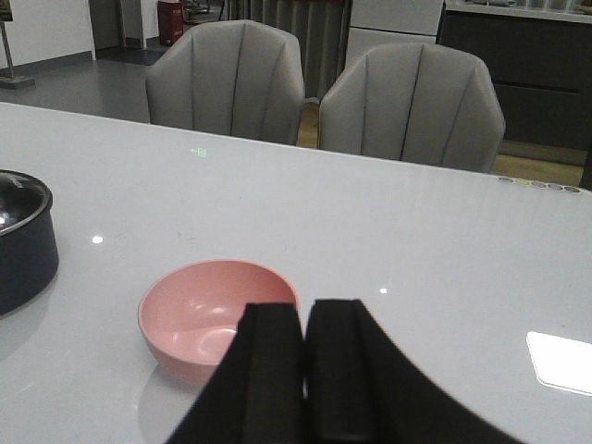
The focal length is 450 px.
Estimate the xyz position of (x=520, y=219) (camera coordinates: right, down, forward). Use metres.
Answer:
(0.342, 0.013, 0.693)

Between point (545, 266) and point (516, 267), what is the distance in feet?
0.131

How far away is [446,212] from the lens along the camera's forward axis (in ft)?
2.293

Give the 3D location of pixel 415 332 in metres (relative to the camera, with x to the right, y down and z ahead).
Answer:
(0.123, 0.122, 0.460)

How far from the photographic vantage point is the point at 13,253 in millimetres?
409

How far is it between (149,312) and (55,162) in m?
0.503

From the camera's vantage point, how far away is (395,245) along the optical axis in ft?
1.985

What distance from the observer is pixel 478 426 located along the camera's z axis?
0.226ft

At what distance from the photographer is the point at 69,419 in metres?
0.348

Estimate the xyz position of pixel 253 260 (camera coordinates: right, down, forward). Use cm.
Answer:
(-4.8, 6.0, 55.3)

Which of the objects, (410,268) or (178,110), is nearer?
(410,268)

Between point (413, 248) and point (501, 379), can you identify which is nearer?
point (501, 379)

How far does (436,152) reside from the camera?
126.9 cm

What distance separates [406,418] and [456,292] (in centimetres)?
48.6

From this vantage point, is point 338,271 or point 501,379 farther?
point 338,271

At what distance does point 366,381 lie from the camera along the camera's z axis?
87mm

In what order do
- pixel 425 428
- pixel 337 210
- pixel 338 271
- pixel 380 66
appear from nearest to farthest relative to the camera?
pixel 425 428 < pixel 338 271 < pixel 337 210 < pixel 380 66

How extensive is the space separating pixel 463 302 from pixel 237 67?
112.0cm

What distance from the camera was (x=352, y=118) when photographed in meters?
1.271

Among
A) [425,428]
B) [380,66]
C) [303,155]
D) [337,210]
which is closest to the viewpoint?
[425,428]

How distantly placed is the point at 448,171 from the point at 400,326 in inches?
18.28

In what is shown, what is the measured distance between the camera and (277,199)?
702 mm

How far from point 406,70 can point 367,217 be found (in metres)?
0.758
